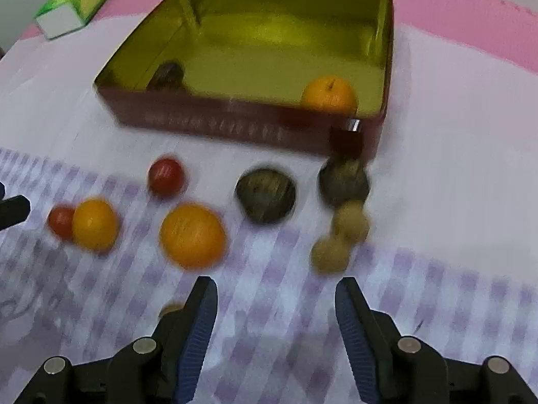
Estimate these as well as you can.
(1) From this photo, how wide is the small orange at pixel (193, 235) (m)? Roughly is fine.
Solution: 0.04
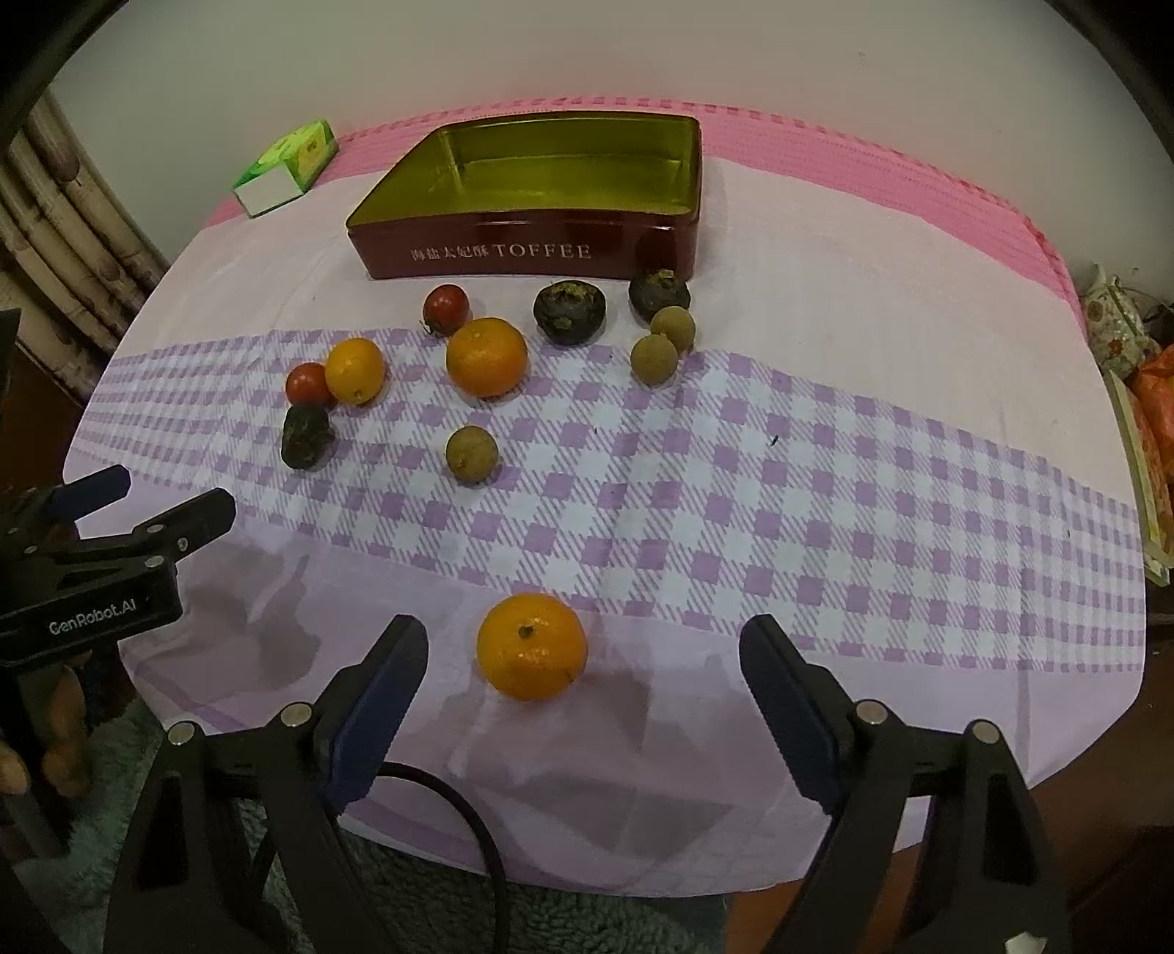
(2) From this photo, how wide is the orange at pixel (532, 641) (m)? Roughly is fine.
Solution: 0.04
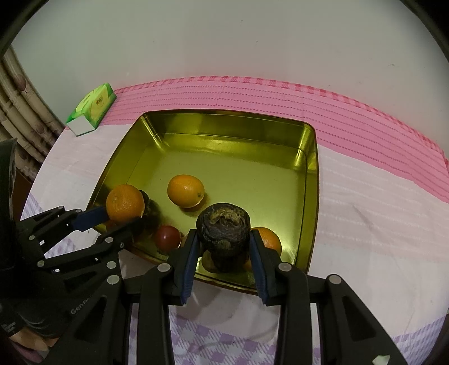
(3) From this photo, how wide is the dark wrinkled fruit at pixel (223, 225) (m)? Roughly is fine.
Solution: 0.04
